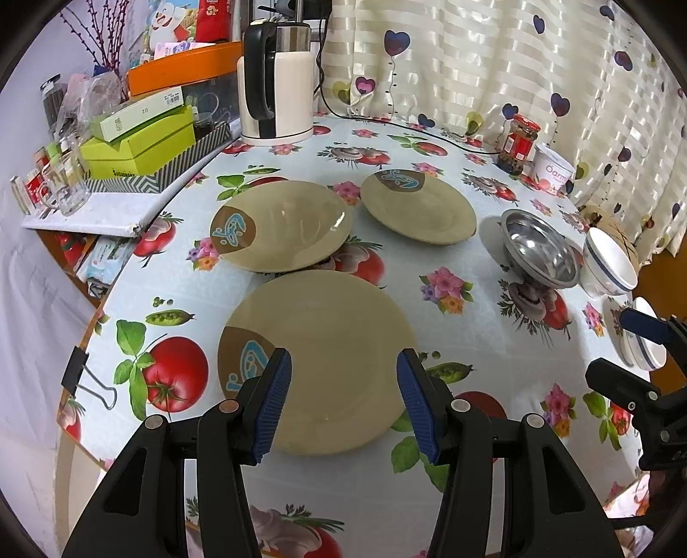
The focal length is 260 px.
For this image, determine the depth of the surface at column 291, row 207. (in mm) 285
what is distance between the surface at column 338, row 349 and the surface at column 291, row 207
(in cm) 17.2
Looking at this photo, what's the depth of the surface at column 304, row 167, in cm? 36.2
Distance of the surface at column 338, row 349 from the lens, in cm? 19.6
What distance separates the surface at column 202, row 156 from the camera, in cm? 38.7
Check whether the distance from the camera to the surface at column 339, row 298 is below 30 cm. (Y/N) Y.
